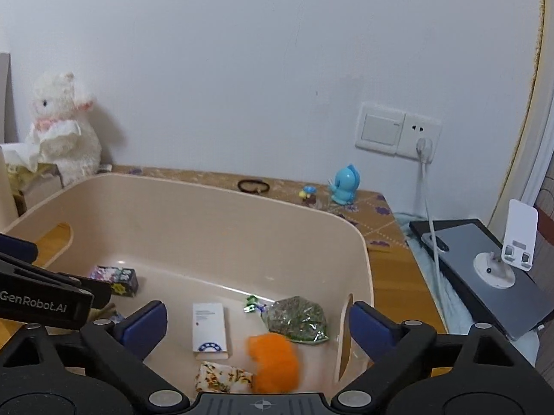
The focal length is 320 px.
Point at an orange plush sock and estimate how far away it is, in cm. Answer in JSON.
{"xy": [272, 350], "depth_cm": 25.5}
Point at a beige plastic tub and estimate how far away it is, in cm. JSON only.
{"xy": [194, 242], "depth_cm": 34.1}
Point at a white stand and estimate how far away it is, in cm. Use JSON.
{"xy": [494, 271], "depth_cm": 47.6}
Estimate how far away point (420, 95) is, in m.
0.52
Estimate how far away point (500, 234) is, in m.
0.64
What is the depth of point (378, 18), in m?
0.45
